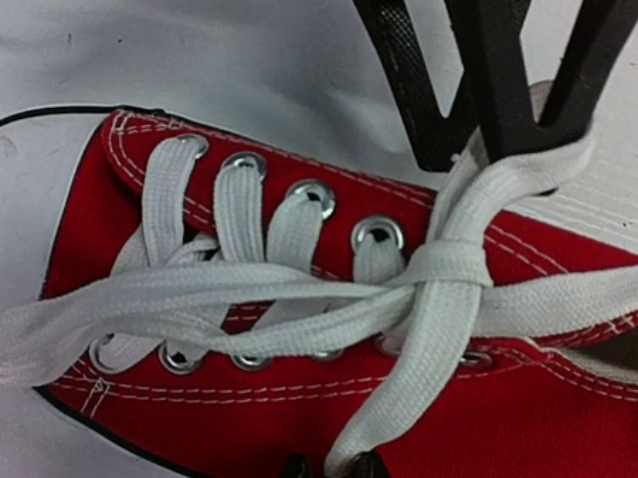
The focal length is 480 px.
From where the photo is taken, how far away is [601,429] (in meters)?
0.096

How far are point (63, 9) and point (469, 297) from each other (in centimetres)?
19.6

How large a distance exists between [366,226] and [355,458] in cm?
4.7

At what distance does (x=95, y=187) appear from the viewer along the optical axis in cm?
10.3

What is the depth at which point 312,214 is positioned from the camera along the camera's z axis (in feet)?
0.299

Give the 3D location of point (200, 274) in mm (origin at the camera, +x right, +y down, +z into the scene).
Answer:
(-23, 7, 93)

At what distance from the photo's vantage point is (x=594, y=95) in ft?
0.274

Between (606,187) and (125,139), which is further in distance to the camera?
(606,187)

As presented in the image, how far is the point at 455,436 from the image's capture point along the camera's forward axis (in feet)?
0.332

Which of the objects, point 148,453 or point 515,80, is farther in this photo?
point 148,453

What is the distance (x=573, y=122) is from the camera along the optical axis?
0.085 metres

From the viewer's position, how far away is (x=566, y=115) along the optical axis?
0.084 meters

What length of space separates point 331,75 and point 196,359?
0.353ft

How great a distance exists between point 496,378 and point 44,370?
10.5 centimetres

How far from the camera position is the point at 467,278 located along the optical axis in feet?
0.252

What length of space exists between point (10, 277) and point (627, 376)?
0.152 m

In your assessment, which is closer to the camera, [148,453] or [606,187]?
[148,453]

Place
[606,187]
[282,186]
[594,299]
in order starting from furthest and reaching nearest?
[606,187] → [282,186] → [594,299]

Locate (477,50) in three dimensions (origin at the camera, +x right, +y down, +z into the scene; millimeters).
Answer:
(28, -34, 79)

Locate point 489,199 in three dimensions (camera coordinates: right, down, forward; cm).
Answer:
(3.1, -0.7, 8.4)

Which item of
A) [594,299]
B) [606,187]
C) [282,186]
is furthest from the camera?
[606,187]

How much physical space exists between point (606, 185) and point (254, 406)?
0.140 m

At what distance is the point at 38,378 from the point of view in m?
0.098
